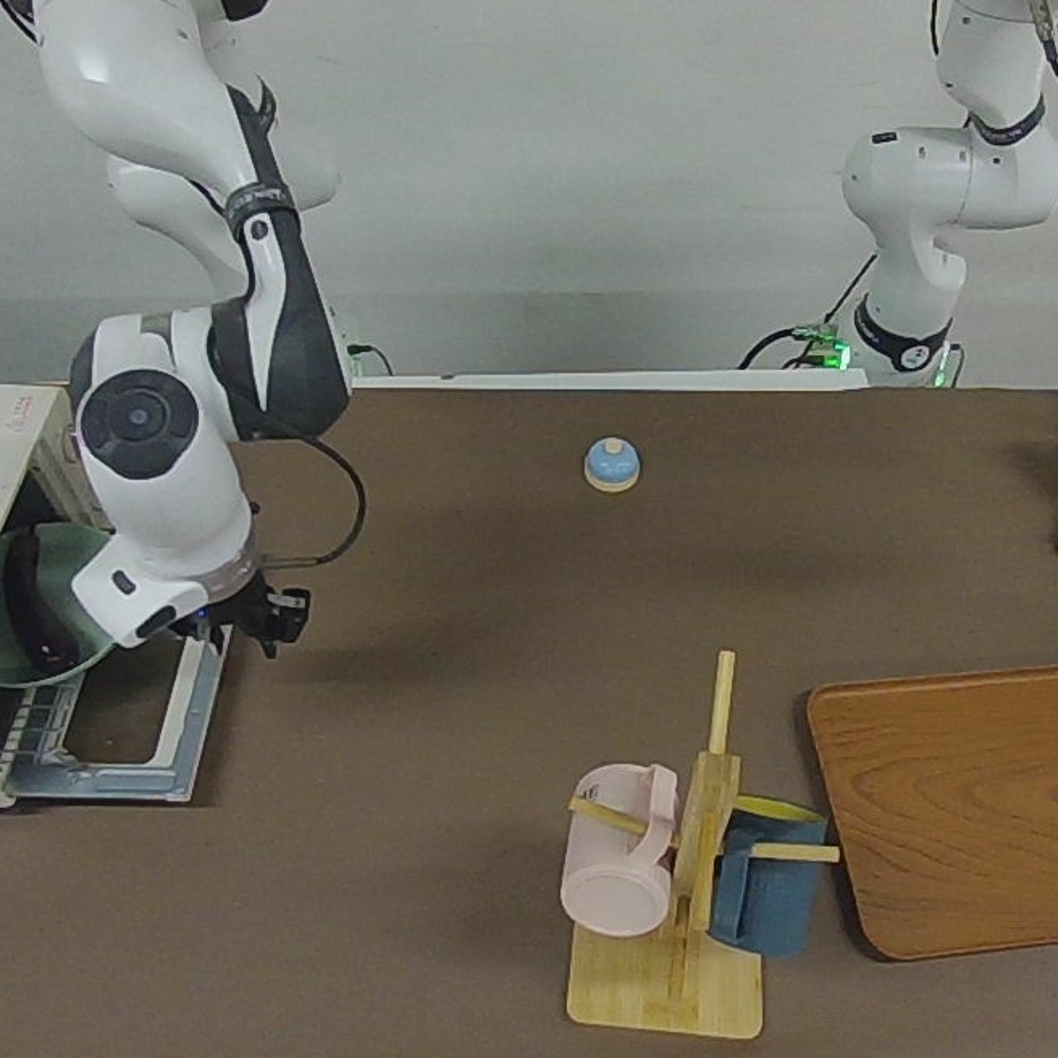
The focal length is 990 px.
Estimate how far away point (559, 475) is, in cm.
116.4
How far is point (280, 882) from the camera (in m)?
0.879
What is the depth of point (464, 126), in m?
1.612
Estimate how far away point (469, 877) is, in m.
0.885
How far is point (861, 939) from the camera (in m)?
0.859
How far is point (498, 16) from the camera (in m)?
1.475
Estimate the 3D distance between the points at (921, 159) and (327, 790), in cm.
92.2
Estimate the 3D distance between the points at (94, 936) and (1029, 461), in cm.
110.1
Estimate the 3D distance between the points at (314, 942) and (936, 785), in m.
0.581
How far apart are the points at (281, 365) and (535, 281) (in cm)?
126.4
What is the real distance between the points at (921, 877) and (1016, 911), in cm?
8.3
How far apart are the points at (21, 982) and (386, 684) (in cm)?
39.4
